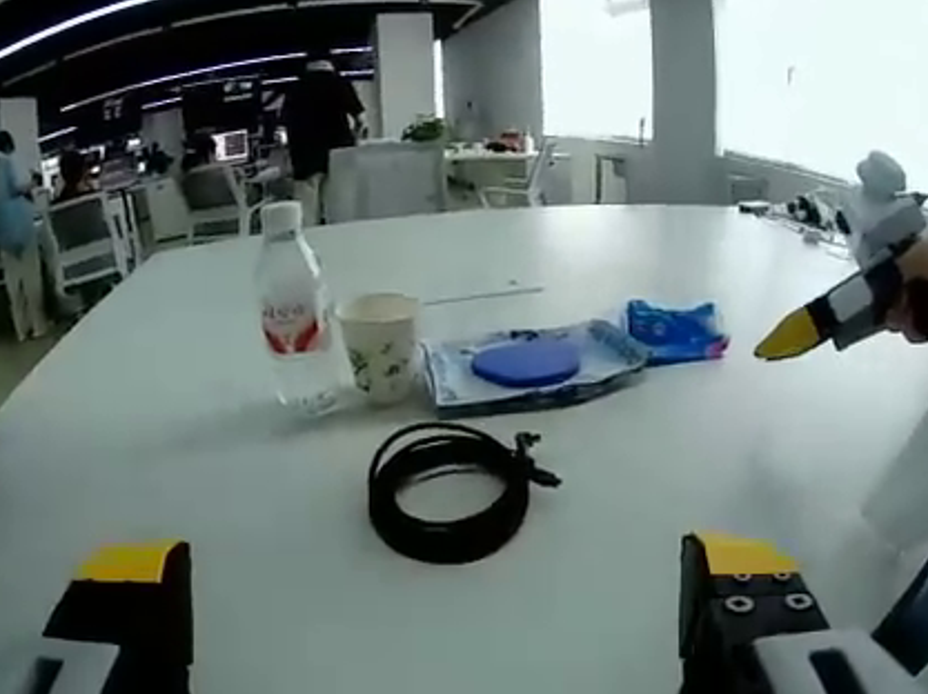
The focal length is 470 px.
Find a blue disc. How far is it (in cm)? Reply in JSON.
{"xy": [526, 363], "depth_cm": 43.3}
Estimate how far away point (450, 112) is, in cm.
632.2
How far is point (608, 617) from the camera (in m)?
0.203
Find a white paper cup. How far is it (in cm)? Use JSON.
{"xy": [377, 345], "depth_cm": 37.2}
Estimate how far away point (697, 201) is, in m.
2.587
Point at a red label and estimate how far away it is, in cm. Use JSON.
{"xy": [292, 316], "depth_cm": 34.5}
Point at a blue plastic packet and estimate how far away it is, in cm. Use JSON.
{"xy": [673, 330], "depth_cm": 47.3}
